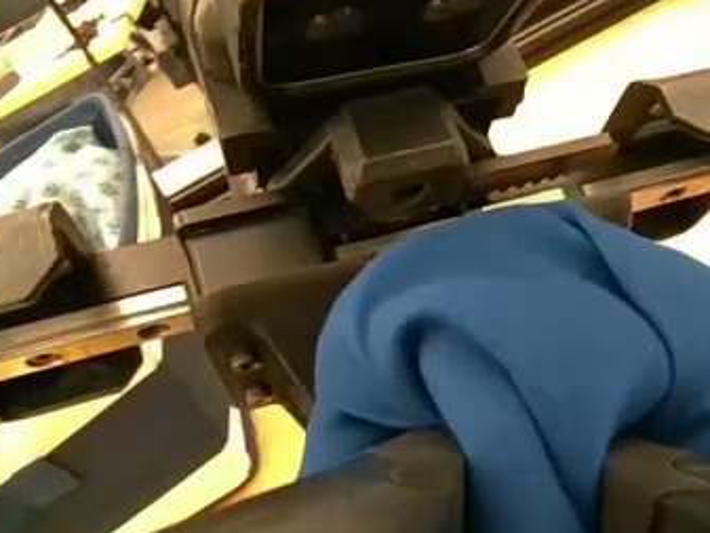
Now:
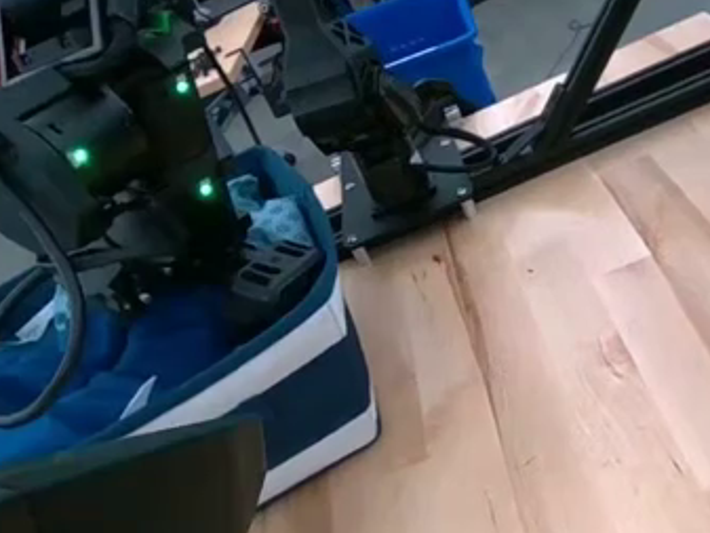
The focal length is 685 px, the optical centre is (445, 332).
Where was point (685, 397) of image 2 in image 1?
hidden
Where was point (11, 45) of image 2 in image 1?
moved
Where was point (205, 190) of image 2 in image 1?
moved
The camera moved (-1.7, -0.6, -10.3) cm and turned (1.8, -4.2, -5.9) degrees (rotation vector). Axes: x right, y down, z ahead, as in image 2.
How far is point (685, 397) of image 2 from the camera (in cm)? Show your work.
Match in image 1: hidden, so can't triangulate
Estimated depth ≈ 38.6 cm
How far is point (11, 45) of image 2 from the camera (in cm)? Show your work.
Match in image 1: it moved, so can't triangulate
Estimated depth ≈ 34.8 cm
